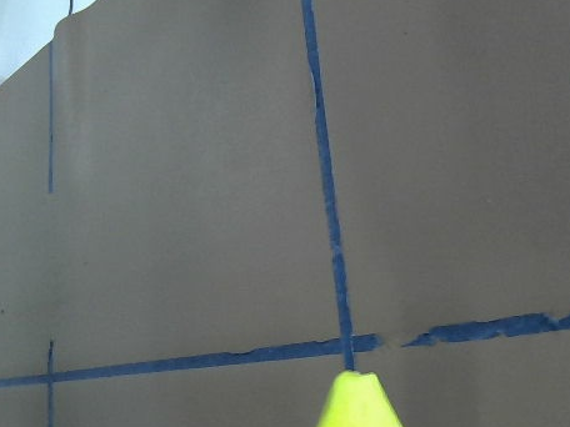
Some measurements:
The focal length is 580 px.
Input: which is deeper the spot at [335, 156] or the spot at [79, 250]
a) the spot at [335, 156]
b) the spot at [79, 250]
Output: b
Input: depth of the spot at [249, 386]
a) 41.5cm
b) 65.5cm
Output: a
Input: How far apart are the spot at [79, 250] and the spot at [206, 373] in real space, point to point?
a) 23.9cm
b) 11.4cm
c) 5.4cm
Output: a
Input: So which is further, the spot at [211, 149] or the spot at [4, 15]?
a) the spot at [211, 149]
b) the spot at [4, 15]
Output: b
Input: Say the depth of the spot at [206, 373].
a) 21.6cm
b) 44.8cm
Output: b
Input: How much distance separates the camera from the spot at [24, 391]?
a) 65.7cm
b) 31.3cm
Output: a
